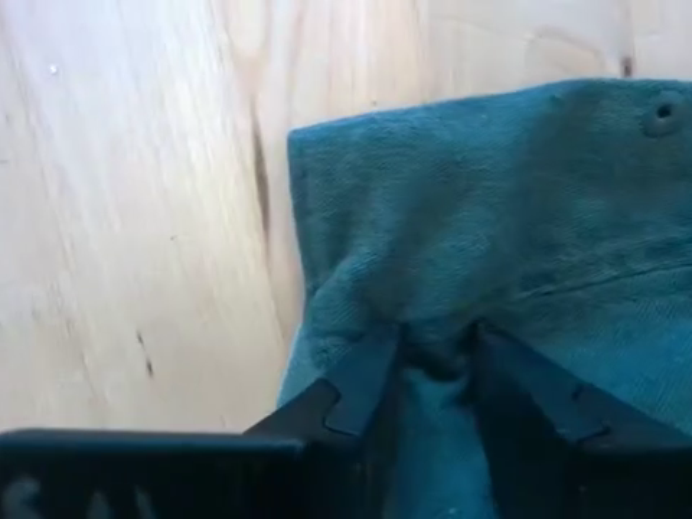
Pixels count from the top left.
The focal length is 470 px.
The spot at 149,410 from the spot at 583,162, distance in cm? Approx. 11.6 cm
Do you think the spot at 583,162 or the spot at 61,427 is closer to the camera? The spot at 583,162
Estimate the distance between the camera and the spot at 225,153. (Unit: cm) Approx. 10.8 cm
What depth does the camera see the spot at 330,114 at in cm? Approx. 10.5 cm
